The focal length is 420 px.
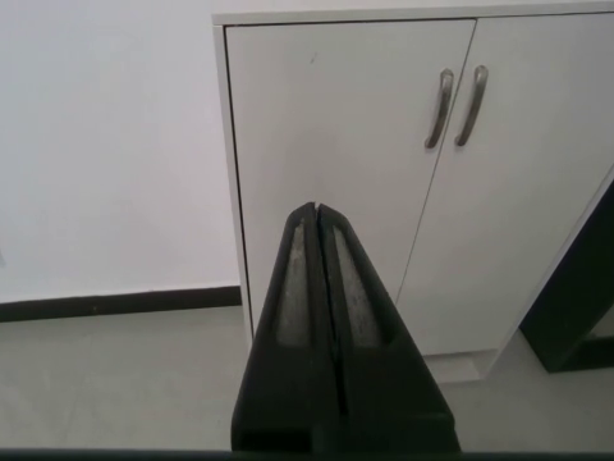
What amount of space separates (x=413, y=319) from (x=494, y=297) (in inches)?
6.35

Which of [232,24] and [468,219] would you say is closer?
[232,24]

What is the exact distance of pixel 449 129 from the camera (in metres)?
0.57

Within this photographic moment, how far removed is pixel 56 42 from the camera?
0.70 m

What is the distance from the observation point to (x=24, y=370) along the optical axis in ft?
3.38

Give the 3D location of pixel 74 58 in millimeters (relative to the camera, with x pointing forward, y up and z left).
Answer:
(723, 307, 415)

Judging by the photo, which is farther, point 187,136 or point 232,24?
point 187,136

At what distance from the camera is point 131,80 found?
2.496 feet

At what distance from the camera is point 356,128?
54.1cm

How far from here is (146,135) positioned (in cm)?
83.6

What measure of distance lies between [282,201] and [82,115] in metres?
0.48

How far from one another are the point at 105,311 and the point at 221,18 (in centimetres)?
98.3

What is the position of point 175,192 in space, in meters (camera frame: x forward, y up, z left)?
(0.937, 0.086, 0.300)

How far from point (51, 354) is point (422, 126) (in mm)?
1076

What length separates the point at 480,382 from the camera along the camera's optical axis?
1.12 meters

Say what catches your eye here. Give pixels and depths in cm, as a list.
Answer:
- cabinet (349,153): 56.4 cm

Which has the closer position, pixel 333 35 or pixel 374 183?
pixel 333 35

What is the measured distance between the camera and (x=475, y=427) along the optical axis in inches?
40.78
